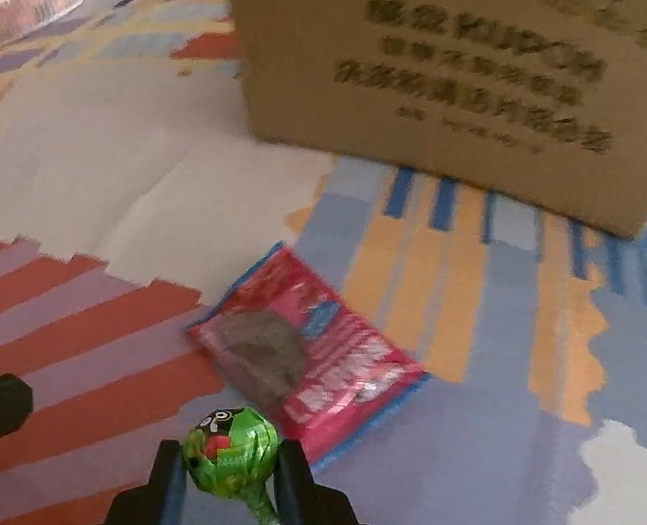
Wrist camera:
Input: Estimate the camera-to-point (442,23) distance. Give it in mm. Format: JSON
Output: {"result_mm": 166}
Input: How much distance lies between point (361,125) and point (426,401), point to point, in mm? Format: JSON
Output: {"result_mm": 137}
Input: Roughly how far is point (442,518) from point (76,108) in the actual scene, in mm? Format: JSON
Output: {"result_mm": 357}
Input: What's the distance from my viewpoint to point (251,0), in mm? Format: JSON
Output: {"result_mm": 181}
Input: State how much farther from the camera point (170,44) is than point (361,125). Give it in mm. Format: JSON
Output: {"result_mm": 147}
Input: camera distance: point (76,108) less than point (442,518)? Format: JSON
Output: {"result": false}
